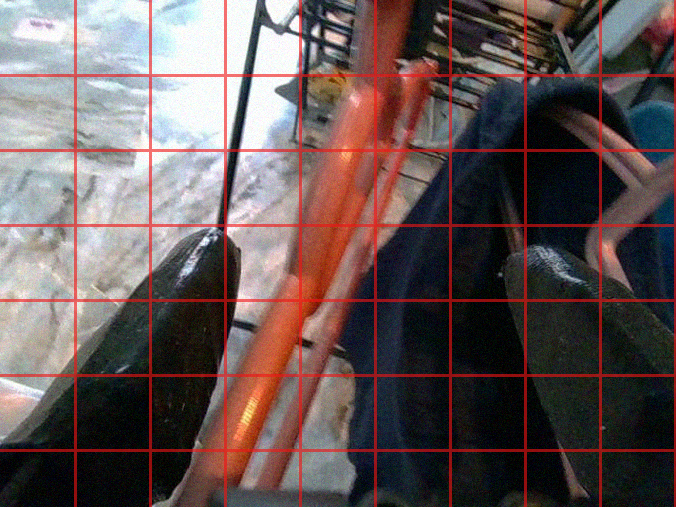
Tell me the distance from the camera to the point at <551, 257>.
Close to 9.0 centimeters.

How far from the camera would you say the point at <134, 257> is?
92.1 centimeters from the camera.

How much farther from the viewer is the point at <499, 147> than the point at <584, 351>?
Depth difference is 9.4 centimeters.

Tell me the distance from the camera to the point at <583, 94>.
Somewhere near 15.9 centimeters.

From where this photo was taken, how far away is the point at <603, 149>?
15.7 centimeters.

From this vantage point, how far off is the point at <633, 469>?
It's roughly 6.3 centimeters from the lens.

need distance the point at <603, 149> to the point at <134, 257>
Approximately 93.3 centimeters.

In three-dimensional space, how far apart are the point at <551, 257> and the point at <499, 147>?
9.0 centimeters or so.

